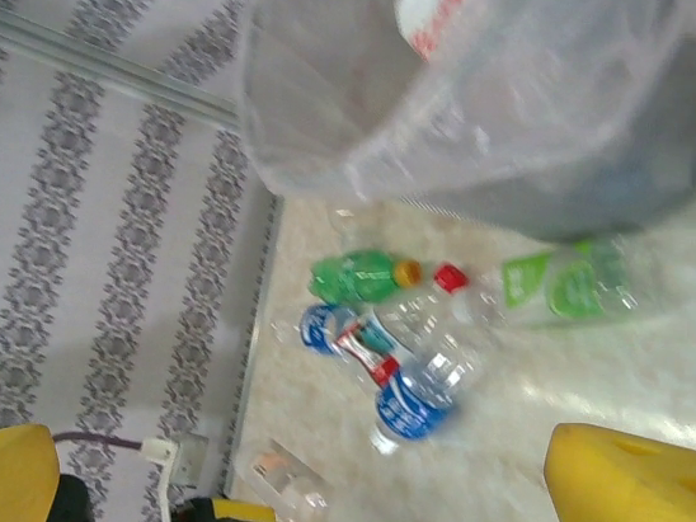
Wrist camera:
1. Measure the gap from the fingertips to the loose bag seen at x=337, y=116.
347mm.
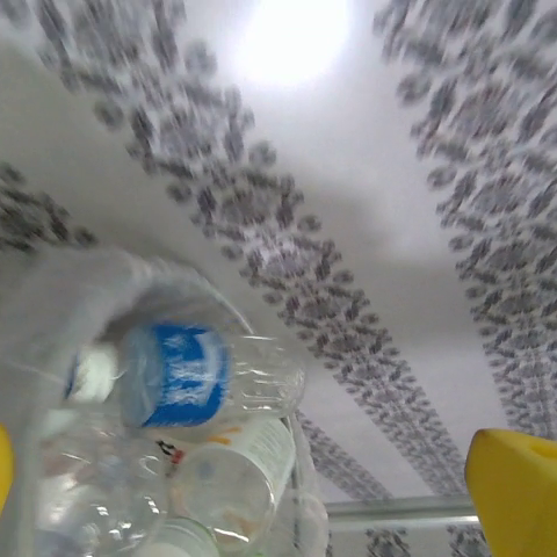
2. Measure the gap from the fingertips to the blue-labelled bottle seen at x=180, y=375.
169mm.
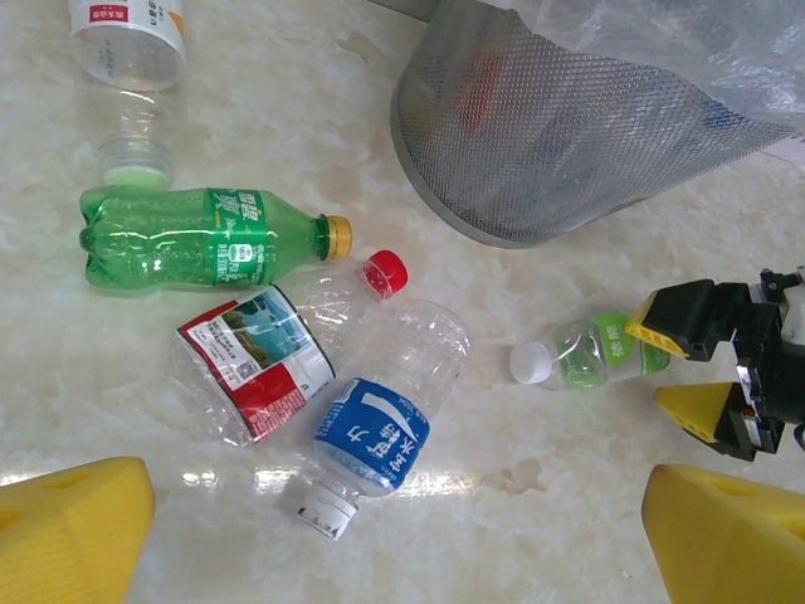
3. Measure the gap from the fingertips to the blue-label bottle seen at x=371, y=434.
205mm.
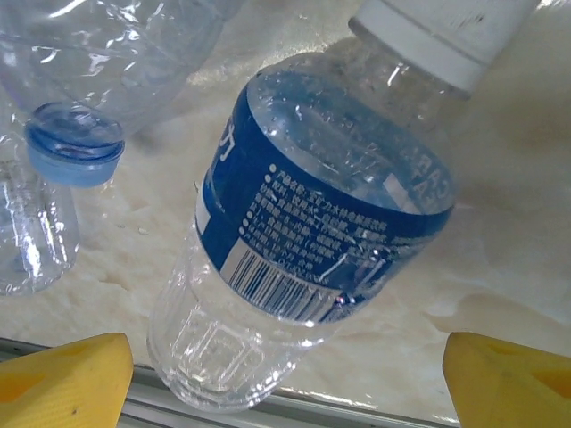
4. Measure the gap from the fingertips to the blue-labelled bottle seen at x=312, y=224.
38mm.
